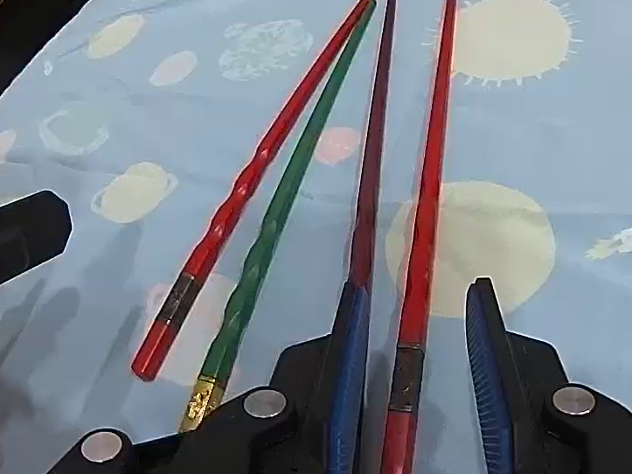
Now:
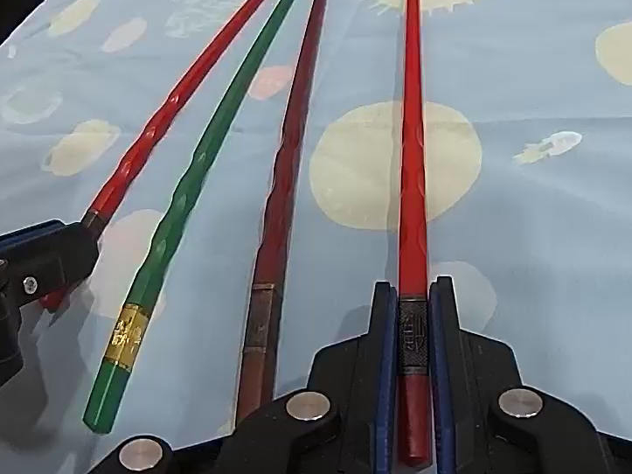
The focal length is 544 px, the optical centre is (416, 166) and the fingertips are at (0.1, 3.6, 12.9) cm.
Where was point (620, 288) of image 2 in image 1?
out of view
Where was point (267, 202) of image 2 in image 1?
[345, 284]
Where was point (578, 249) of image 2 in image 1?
out of view
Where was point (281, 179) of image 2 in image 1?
[359, 260]
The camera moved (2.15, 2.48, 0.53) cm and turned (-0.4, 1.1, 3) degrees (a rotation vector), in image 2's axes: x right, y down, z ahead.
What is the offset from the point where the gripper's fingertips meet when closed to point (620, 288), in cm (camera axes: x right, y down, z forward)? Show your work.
Match in image 1: out of view, so can't triangulate
Depth by eye: about 12.1 cm
Right of the camera: about 4.9 cm
Down from the camera: about 2.9 cm
From the fingertips = (right, down, depth) - fingertips = (4.9, 2.9, 12.1) - (0.1, 3.6, 12.9) = (4.8, -0.7, -0.8) cm
If I closed now, would that point be between the fingertips? maybe
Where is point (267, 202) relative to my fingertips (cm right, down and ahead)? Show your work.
Match in image 1: (345, 284)
Lens distortion: small
Without the rotation = (345, 284) rotated by (0.4, -1.1, -3) degrees = (341, 284)
Shift in y = 284 - 202 = 82 px
Pixels from centre = 284 - 166 = 118 px
Depth = (focal length * move down - pixels from centre * move ahead) / shift = (544 * 2.48 - 118 * 0.53) / 82 = (1349.12 - 62.54) / 82 = 1286.58 / 82 = 15.7 cm
Right of the camera = (x - centre x) * depth / focal length = (267 - 416) * 15.7 / 544 = -4.3 cm
Down from the camera = (y - centre y) * depth / focal length = (202 - 166) * 15.7 / 544 = 1.0 cm
From the fingertips = (right, down, depth) - fingertips = (-4.3, 1.0, 15.7) - (0.1, 3.6, 12.9) = (-4.4, -2.6, 2.8) cm
If I closed now, would that point be between the fingertips? no
